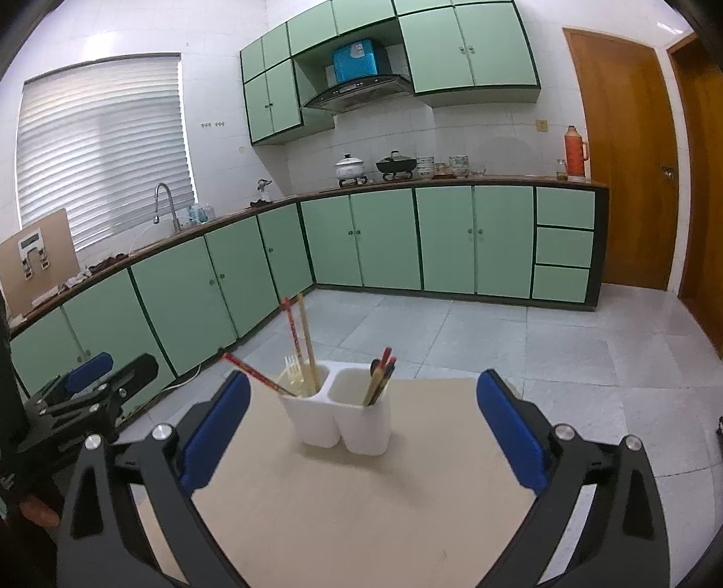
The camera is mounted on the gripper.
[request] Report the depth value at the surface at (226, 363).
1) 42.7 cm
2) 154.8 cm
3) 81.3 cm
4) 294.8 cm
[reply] 2)
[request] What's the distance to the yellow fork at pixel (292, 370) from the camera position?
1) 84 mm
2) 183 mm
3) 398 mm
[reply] 3)
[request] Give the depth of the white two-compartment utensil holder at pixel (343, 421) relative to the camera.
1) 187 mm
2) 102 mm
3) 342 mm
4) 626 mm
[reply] 3)
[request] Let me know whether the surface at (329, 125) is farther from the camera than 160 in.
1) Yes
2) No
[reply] 2)
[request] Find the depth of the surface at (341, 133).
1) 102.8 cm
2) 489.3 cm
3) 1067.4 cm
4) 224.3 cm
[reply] 4)
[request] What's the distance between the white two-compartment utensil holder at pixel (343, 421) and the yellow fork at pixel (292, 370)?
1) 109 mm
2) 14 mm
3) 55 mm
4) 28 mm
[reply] 1)
